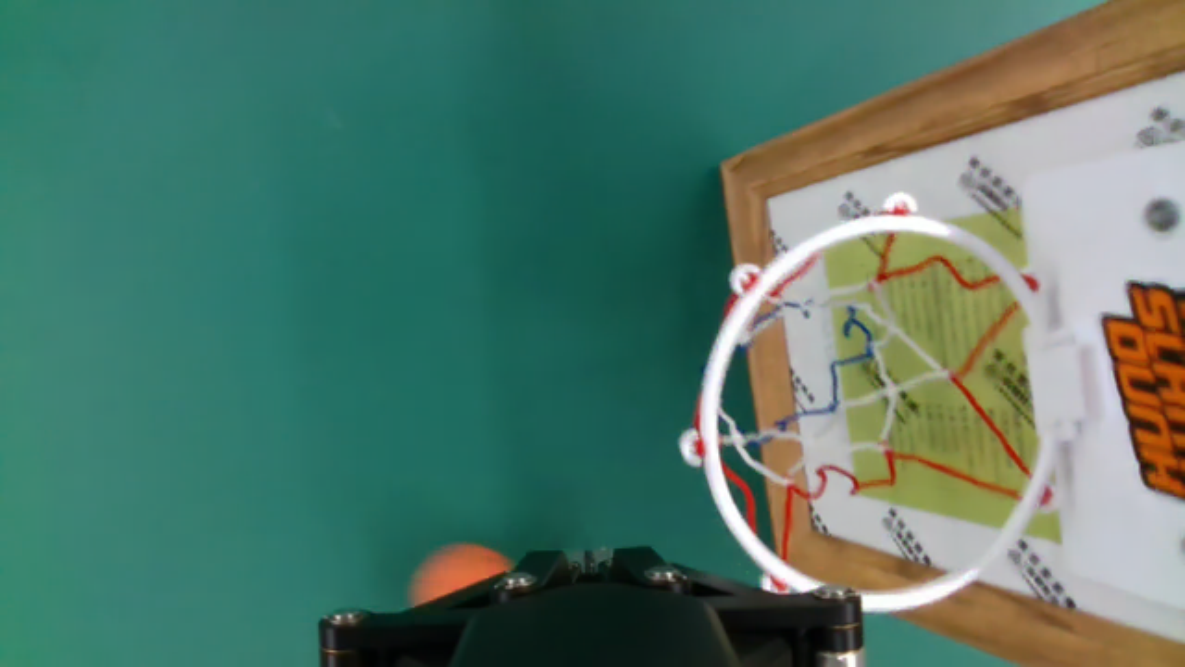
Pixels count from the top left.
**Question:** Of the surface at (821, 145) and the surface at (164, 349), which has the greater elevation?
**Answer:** The surface at (821, 145)

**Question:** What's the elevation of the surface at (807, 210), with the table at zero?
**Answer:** 6.3 centimeters

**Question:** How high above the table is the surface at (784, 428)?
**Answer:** 2.5 centimeters

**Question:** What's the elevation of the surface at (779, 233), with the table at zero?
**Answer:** 3.6 centimeters

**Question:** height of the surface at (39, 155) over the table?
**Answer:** 0.0 centimeters

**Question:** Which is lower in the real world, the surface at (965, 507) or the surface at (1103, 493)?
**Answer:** The surface at (965, 507)

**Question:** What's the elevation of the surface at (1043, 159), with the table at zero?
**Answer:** 20.3 centimeters

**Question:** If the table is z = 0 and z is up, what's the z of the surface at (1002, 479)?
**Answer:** 16.9 centimeters

